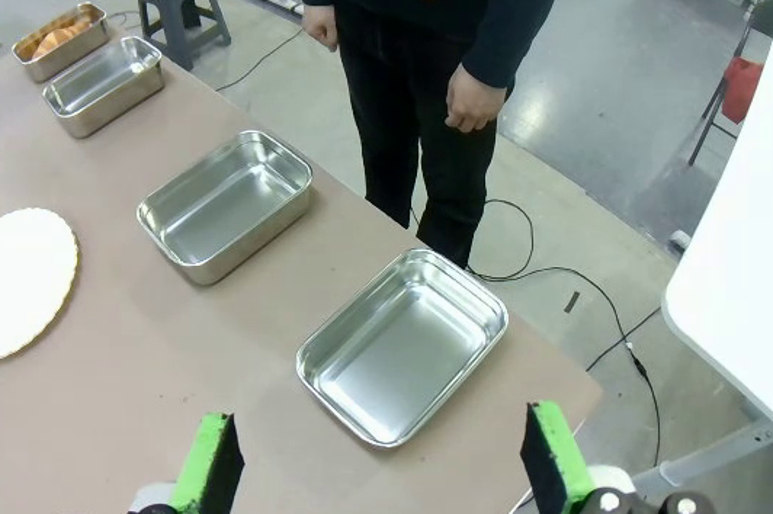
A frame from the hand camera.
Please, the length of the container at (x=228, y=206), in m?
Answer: 0.191 m
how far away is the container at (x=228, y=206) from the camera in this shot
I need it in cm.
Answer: 61.8 cm
